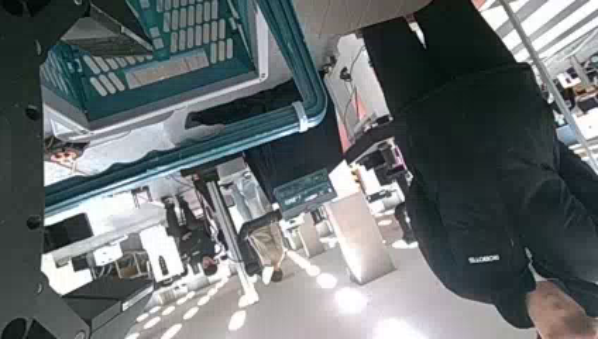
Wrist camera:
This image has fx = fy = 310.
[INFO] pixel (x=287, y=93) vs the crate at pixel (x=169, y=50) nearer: The crate at pixel (x=169, y=50).
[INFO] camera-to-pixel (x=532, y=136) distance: 30.8 inches.
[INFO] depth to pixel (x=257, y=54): 11.6 inches.
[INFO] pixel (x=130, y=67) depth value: 12.8 inches.
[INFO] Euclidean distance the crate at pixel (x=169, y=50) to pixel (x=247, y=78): 3.5 inches.
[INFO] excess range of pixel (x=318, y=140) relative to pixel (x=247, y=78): 86.0 inches.
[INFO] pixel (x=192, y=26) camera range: 13.5 inches.
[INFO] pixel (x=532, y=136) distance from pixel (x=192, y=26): 33.2 inches.
